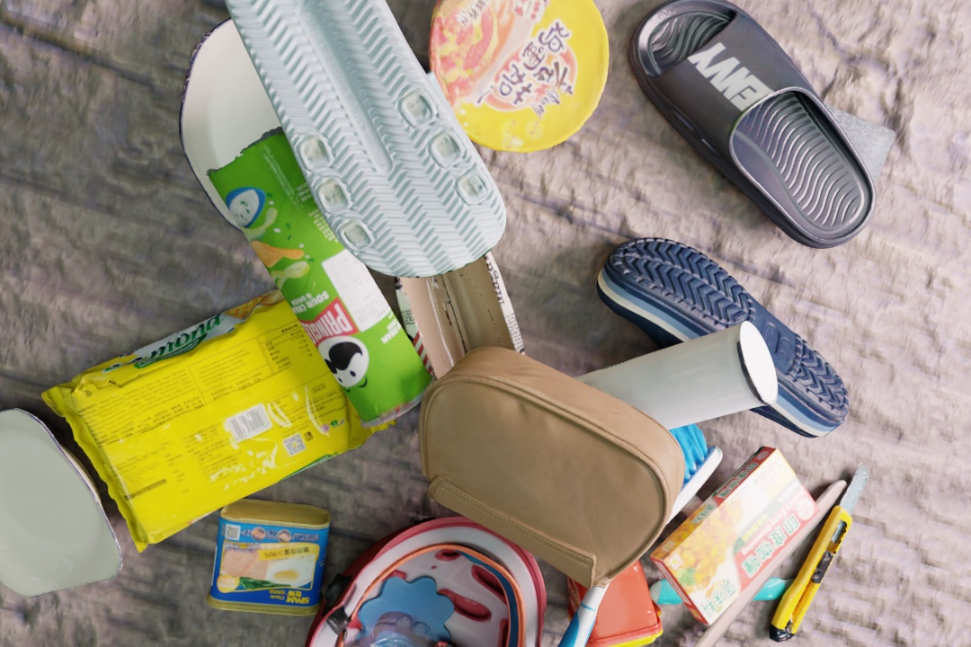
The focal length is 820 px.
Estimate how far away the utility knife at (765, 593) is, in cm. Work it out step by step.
Opposite edges: (649, 592), (786, 589)
Physical size across the view ~ 13.6 cm
Size in pixels = sqrt((786 - 649)**2 + (592 - 589)**2) = 137 px
Depth = focal length * physical size / size in pixels = 820 * 13.6 / 137 = 81.4 cm
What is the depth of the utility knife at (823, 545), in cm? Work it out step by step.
Opposite edges: (864, 466), (775, 641)
Physical size across the view ~ 19.6 cm
Size in pixels = sqrt((864 - 775)**2 + (641 - 466)**2) = 196 px
Depth = focal length * physical size / size in pixels = 820 * 19.6 / 196 = 82.0 cm
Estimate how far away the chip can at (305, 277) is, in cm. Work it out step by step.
Opposite edges: (242, 152), (404, 413)
Physical size across the view ~ 24.3 cm
Size in pixels = sqrt((404 - 242)**2 + (413 - 152)**2) = 307 px
Depth = focal length * physical size / size in pixels = 820 * 24.3 / 307 = 64.9 cm
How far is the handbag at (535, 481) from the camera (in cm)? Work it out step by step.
Opposite edges: (426, 392), (664, 528)
Physical size across the view ~ 21.7 cm
Size in pixels = sqrt((664 - 426)**2 + (528 - 392)**2) = 274 px
Depth = focal length * physical size / size in pixels = 820 * 21.7 / 274 = 64.9 cm
